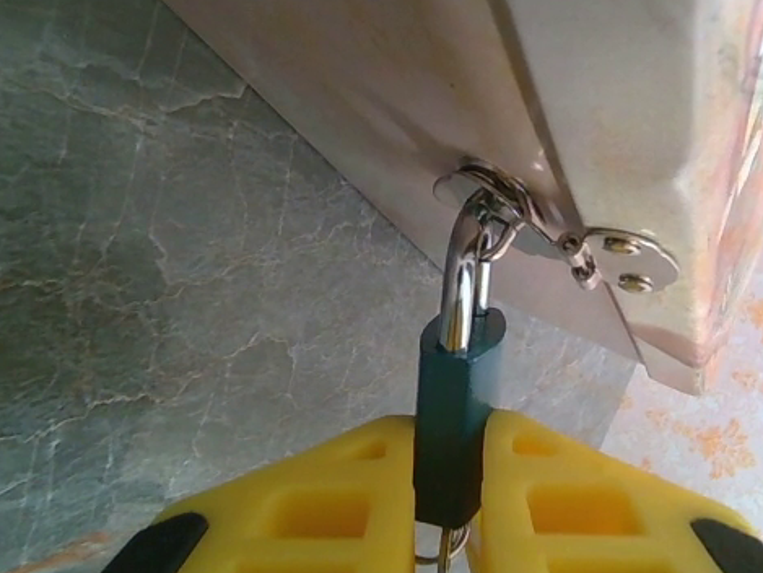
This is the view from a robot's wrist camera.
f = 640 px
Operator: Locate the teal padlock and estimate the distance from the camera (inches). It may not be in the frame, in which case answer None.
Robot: (454, 406), 3 inches
